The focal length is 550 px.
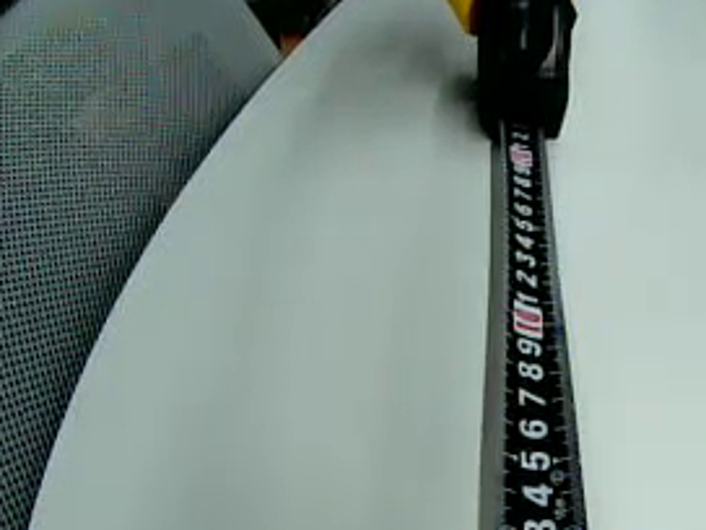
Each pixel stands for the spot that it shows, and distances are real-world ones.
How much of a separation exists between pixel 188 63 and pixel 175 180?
8.9 cm

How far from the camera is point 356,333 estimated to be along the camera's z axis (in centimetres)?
18.7

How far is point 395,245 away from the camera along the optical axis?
0.21 metres

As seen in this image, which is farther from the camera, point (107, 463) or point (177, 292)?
point (177, 292)

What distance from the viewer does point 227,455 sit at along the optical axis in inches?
6.47

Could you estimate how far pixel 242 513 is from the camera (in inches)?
5.87

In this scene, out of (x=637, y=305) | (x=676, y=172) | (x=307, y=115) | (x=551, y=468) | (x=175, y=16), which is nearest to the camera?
(x=551, y=468)

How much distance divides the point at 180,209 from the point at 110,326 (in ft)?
0.24

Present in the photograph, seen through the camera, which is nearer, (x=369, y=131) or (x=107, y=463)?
(x=107, y=463)

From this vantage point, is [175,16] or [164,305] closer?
[164,305]

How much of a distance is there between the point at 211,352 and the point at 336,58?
259mm

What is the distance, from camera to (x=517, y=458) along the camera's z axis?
130mm

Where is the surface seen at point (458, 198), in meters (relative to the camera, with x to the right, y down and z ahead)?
(0.043, -0.028, 0.229)

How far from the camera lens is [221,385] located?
18.5 cm

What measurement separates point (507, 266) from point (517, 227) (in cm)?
2.1

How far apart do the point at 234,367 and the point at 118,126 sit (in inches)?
7.99

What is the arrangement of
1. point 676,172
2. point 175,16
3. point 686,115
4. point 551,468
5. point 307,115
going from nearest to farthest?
point 551,468
point 676,172
point 686,115
point 307,115
point 175,16

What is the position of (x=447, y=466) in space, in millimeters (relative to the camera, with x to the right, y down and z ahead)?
(25, 56, 144)

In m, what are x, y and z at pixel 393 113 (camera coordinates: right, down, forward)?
(0.018, -0.083, 0.295)

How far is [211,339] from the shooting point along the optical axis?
202mm

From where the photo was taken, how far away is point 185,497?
157 millimetres

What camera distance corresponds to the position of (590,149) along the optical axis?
240 millimetres

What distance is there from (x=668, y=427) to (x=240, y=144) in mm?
261
